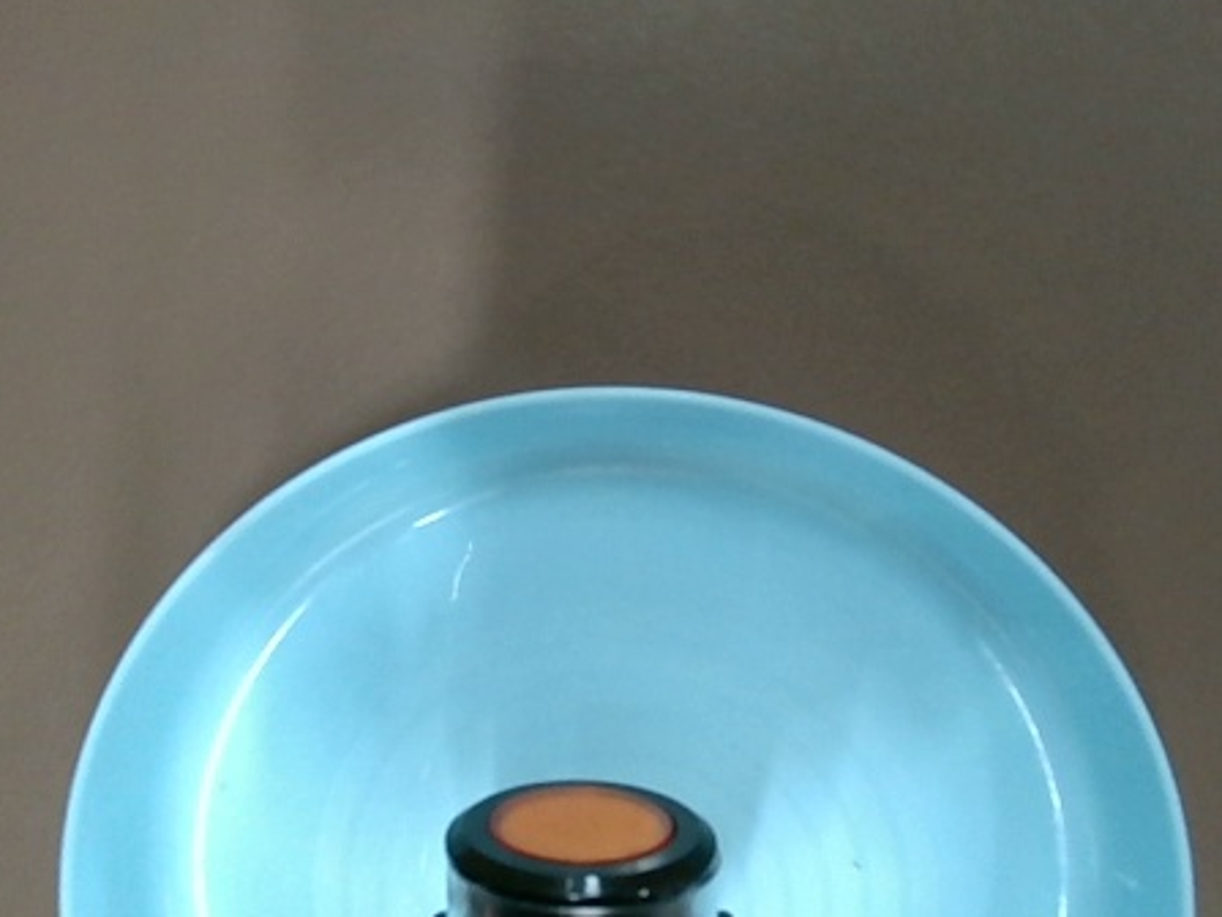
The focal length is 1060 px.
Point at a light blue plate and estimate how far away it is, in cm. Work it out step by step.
Location: (718, 604)
Opposite edges: (99, 711), (1173, 795)
Size in the image = sqrt((1173 - 99)^2 + (795 - 711)^2) = 1077 px
Physical size ≈ 17.2 cm
Depth = focal length * physical size / size in the image = 1060 * 17.2 / 1077 = 16.9 cm
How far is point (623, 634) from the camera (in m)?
0.17
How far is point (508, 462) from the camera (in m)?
0.17
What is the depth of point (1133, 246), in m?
0.17
